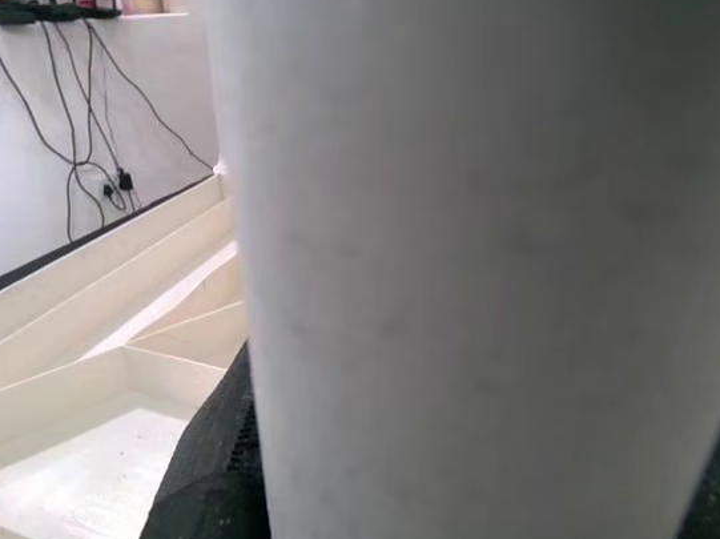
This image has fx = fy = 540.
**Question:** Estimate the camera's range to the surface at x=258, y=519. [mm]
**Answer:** 65

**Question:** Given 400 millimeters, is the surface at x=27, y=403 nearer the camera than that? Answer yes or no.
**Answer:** yes

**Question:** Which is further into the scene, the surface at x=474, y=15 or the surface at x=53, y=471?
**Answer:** surface at x=53, y=471

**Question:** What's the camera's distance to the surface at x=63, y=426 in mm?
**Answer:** 264

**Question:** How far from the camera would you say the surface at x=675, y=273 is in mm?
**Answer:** 47

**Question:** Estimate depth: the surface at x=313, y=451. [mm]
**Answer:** 61

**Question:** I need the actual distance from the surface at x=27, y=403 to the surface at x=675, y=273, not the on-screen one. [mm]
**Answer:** 290

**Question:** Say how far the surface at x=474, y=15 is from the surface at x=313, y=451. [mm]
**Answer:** 47

